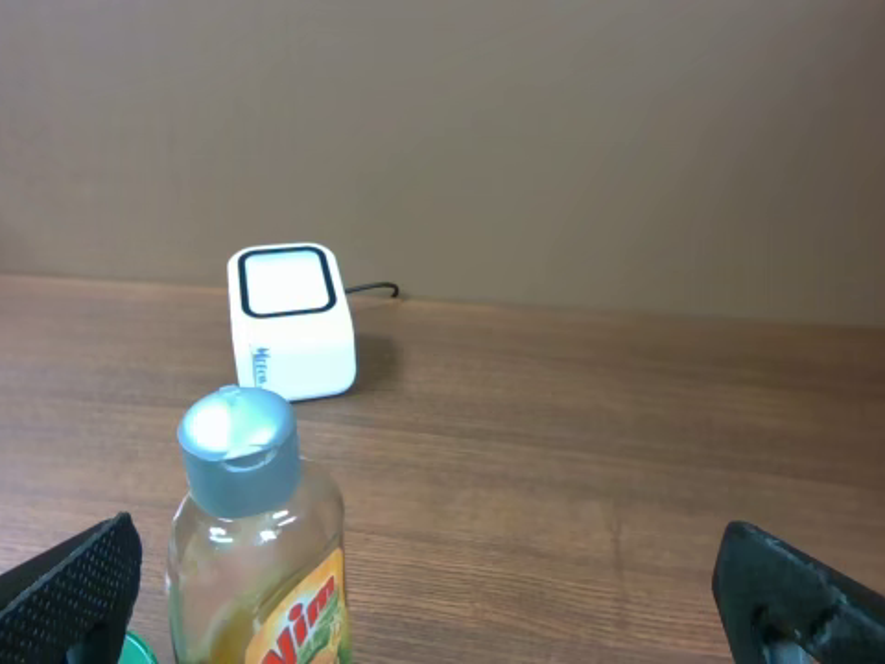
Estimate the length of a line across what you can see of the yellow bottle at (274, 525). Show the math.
Real size ≈ 4.8 cm
Edges: (175, 531), (342, 521)
Size in pixels = √((342 - 175)² + (531 - 521)²) = 167 px
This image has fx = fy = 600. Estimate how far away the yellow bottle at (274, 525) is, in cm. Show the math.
Depth = focal length · real size / size in pixels = 600 · 4.8 / 167 = 17.2 cm
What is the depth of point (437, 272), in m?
0.62
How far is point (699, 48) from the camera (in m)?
0.49
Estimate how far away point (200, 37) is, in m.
0.55
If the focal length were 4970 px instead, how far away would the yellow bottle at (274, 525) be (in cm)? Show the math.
Depth = focal length · real size / size in pixels = 4970 · 4.8 / 167 = 142.9 cm
